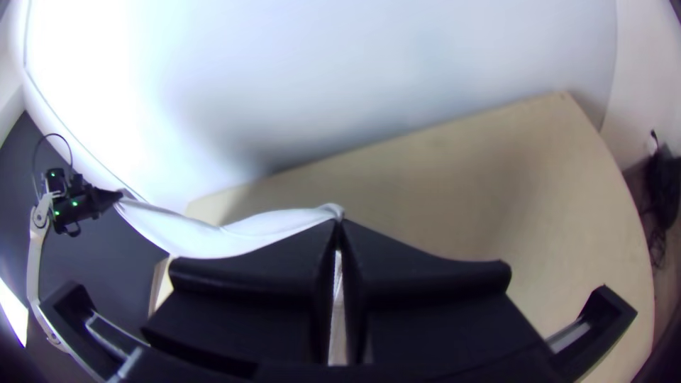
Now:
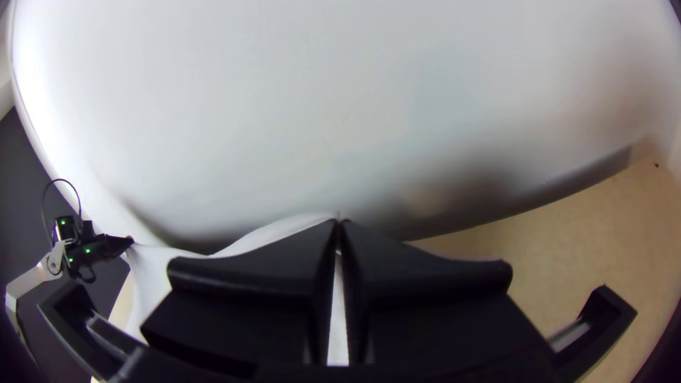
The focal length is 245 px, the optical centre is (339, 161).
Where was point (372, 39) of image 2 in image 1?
[394, 38]
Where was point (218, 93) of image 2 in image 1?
[317, 60]
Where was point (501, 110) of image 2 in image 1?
[452, 65]
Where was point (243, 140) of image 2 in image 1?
[328, 84]
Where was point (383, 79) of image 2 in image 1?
[398, 54]
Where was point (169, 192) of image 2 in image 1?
[259, 125]
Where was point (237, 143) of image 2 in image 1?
[323, 85]
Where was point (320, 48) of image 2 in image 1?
[371, 42]
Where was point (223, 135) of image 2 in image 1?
[316, 82]
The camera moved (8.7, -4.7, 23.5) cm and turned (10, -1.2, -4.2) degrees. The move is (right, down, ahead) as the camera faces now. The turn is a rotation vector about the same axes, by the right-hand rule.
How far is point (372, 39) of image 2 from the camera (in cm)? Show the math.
In image 1: (394, 38)
Lens distortion: too large to triangulate
Estimated depth: about 15.2 cm
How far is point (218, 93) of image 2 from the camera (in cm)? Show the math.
In image 1: (317, 60)
Lens distortion: too large to triangulate
Estimated depth: about 18.9 cm
